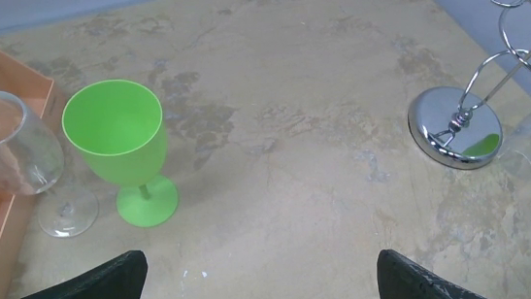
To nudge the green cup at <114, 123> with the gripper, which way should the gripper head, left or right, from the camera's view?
Left.
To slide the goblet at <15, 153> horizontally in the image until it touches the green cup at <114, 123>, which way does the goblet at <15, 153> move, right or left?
Right.
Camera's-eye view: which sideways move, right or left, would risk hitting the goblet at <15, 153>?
Left.
